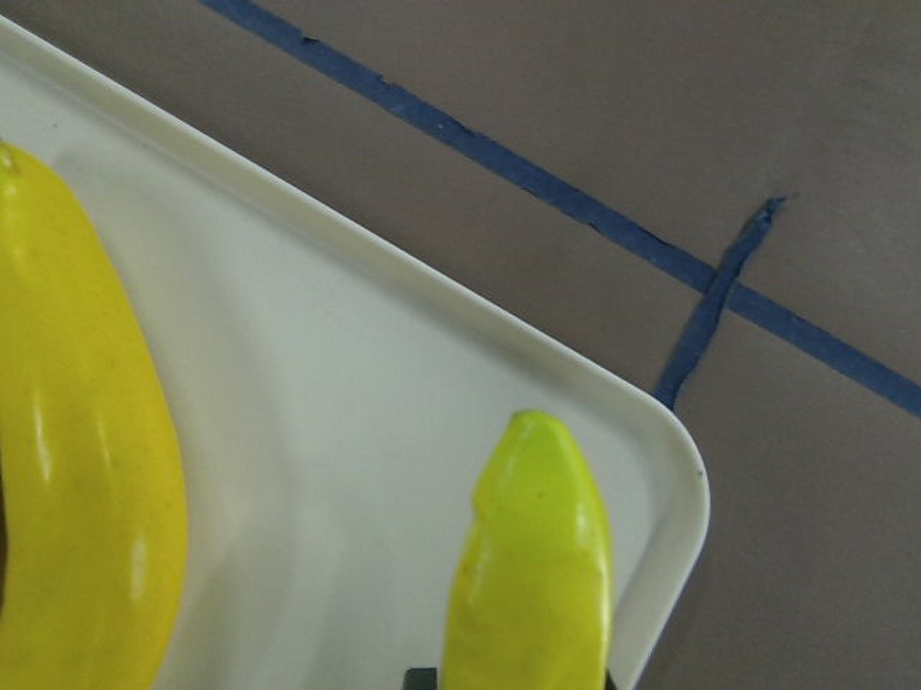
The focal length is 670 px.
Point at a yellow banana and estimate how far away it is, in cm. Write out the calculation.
Position in the image: (528, 611)
Edge pixels: (465, 547), (612, 565)
Size in pixels = √((612 − 465)² + (565 − 547)²) = 148 px
Physical size ≈ 2.8 cm
Distance from the camera = focal length × physical size / size in pixels = 670 × 2.8 / 148 = 12.7 cm
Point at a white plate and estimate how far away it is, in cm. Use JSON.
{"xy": [343, 384], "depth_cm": 21.2}
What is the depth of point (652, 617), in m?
0.20
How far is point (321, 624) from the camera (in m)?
0.20
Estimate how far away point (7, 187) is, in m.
0.18
